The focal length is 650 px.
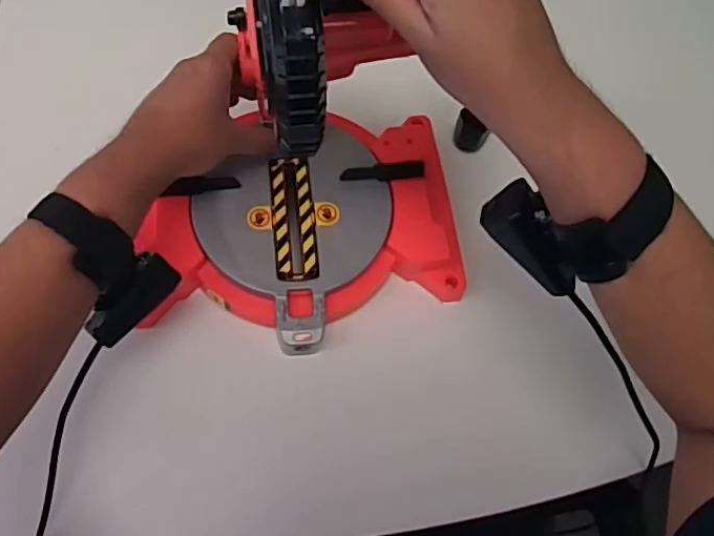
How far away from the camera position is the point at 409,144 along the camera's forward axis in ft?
1.693

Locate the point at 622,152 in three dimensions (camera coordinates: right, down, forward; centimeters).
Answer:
(12.9, -4.9, 28.8)

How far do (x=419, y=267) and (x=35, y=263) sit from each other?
0.920 feet

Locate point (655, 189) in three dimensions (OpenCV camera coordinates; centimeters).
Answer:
(15.3, -3.2, 30.1)

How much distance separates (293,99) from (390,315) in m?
0.231

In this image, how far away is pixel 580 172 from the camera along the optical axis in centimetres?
28.4

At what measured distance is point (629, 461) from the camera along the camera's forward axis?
1.645 ft

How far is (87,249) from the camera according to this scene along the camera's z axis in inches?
13.47

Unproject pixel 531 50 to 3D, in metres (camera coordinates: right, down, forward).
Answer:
(0.081, -0.093, 0.270)

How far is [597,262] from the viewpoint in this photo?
12.29 inches

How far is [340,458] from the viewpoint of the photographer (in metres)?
0.478

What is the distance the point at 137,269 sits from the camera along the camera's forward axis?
0.388 meters

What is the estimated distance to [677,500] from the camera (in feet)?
1.074

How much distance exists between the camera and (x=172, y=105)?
0.401 m
